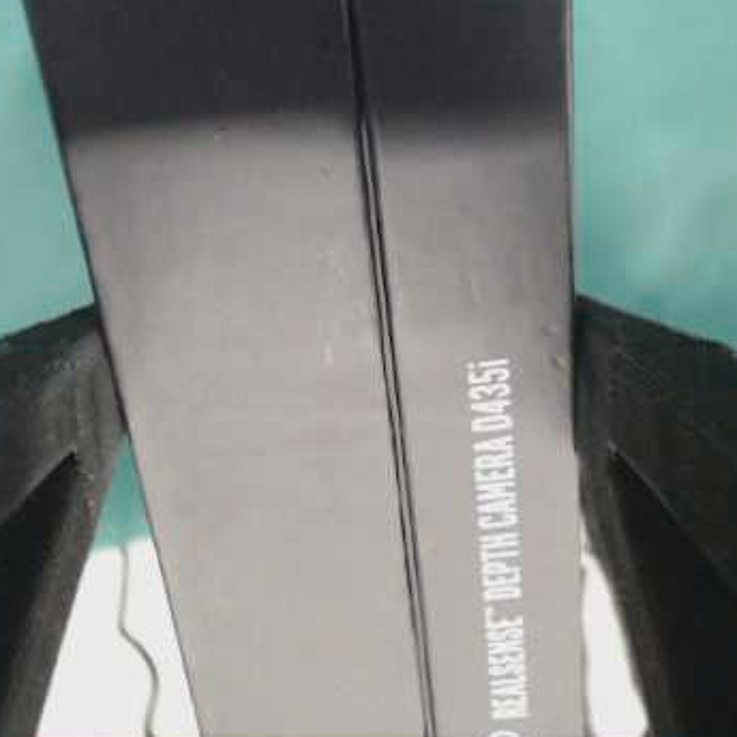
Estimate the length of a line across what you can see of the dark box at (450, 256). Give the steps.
True size ≈ 1.9 cm
Edge pixels: (383, 258), (569, 254)
Size in pixels = √((569 - 383)² + (258 - 254)²) = 186 px
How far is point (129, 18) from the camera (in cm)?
12.6
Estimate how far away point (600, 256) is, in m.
0.529
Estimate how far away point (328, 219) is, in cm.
13.9
